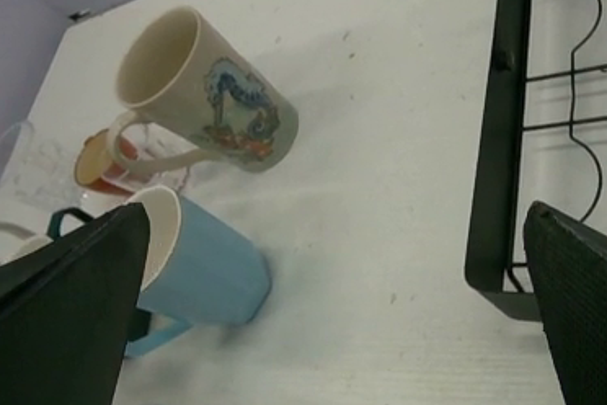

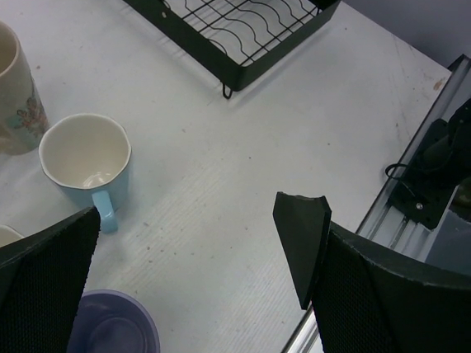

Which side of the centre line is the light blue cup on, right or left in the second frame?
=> Left
